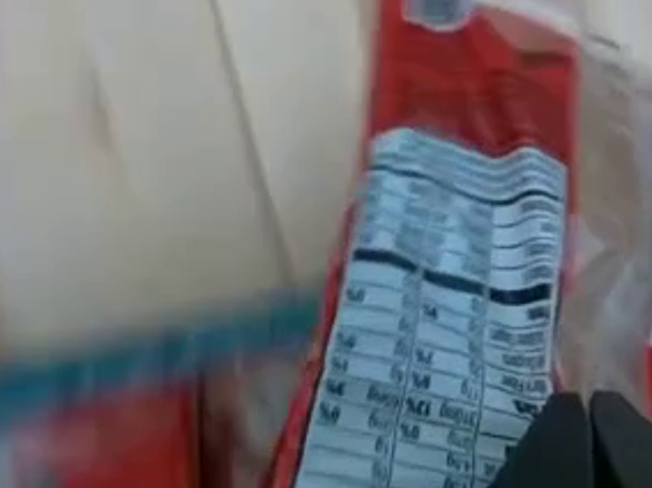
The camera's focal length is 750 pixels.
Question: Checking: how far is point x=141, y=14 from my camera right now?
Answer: Roughly 0.274 meters from the viewpoint.

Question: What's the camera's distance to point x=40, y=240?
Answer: 0.275 meters.

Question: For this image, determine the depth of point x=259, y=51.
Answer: About 0.271 meters from the camera.

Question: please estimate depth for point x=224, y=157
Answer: Estimated at 0.272 meters.

